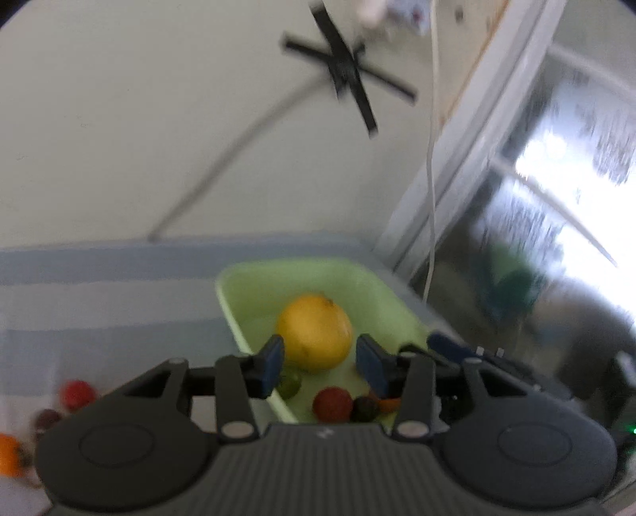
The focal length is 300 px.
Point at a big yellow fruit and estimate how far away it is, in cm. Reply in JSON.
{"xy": [314, 328], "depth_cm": 21.9}
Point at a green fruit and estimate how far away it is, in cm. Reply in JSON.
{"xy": [290, 382], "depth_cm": 20.5}
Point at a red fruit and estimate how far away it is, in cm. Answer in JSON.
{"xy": [332, 403], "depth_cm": 20.8}
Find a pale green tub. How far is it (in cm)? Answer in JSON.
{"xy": [253, 291], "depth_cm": 24.9}
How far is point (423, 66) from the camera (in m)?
0.341
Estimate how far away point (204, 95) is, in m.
0.236
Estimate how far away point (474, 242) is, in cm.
49.4
